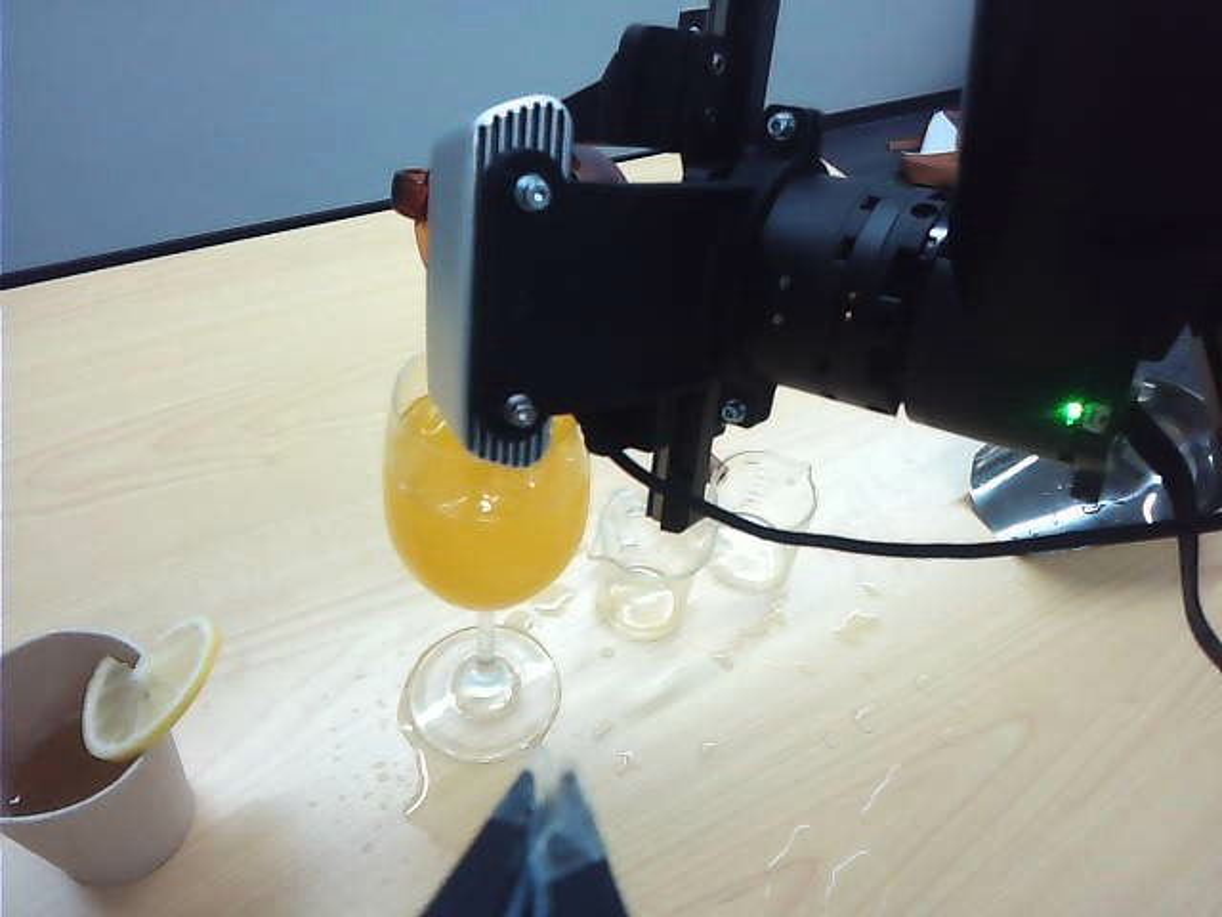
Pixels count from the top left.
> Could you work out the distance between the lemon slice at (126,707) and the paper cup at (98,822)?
That's roughly 3.9 centimetres.
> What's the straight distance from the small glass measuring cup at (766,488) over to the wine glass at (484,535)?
About 29.9 centimetres apart.
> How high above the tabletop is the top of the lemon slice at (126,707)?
Its top is 10.5 centimetres up.
